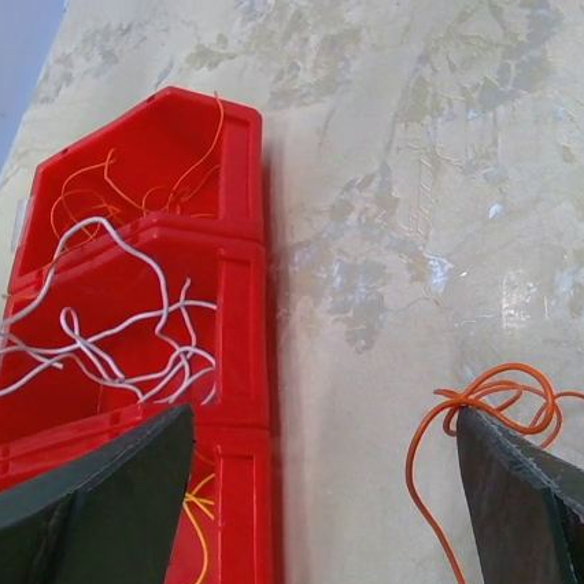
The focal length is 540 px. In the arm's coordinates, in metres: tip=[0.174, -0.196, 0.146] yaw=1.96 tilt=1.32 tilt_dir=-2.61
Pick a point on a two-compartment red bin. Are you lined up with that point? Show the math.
Two-compartment red bin: pixel (172, 172)
Going straight down, the gripper lands at: (471, 489)
Gap right in the picture: about -0.205 m
Gap up in the picture: about 0.255 m
Picture right, in the arm's axes = (cos(yaw), sin(yaw)) = (cos(1.96), sin(1.96)) = (-0.379, 0.925)
Picture up, in the arm's axes = (-sin(yaw), cos(yaw)) = (-0.925, -0.379)
Move = gap right * picture right + gap up * picture up = -0.205 * (-0.379, 0.925) + 0.255 * (-0.925, -0.379) = (-0.158, -0.286) m
New position = tip + move = (0.174, -0.196) + (-0.158, -0.286) = (0.016, -0.482) m
Length of the move = sqrt((-0.158)^2 + (-0.286)^2) = 0.327 m
Lined up (within 0.02 m)? 0.327 >= 0.02, so no
